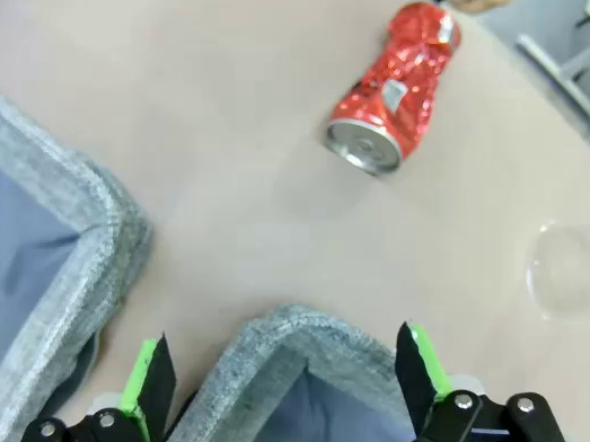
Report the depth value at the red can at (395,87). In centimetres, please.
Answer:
It's roughly 24.3 centimetres from the lens.
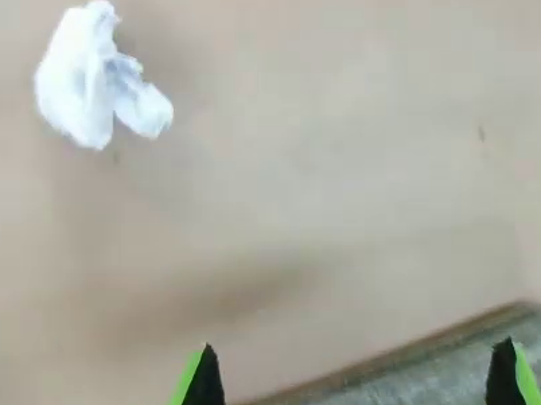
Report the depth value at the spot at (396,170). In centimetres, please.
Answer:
It's roughly 24.5 centimetres from the lens.
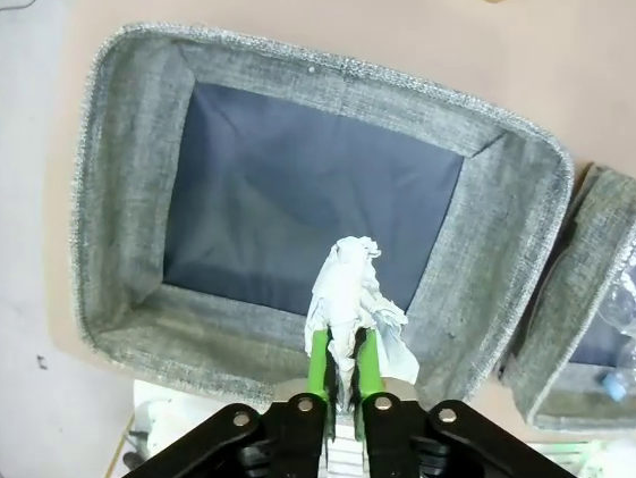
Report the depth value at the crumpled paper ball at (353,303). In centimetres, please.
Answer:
It's roughly 13.9 centimetres from the lens.
